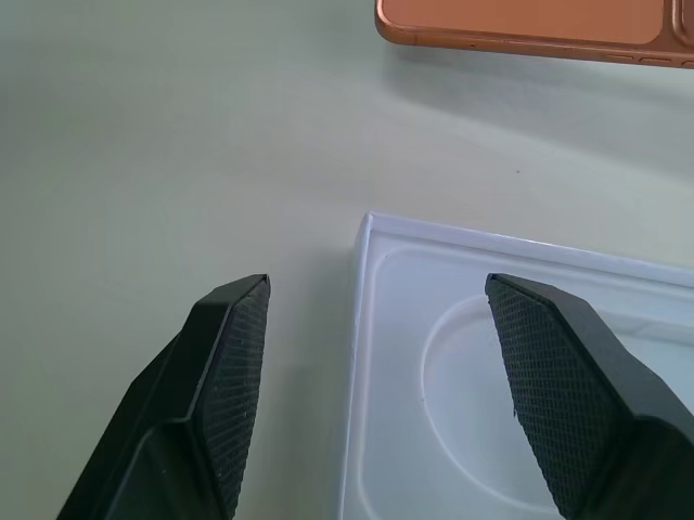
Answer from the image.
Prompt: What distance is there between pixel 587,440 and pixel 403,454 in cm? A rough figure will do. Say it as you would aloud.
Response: Six centimetres

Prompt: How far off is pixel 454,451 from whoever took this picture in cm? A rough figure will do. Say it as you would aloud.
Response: Twelve centimetres

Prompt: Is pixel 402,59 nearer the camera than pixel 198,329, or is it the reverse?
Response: Pixel 198,329

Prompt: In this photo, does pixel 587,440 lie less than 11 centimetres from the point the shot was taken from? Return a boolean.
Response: True

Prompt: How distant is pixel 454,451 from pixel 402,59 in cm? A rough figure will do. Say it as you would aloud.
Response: Eighteen centimetres

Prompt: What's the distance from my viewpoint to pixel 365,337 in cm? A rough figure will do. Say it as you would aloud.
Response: Thirteen centimetres

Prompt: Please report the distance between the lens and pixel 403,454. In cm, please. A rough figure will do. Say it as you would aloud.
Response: Eleven centimetres

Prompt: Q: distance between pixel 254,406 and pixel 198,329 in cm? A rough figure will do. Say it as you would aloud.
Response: Two centimetres

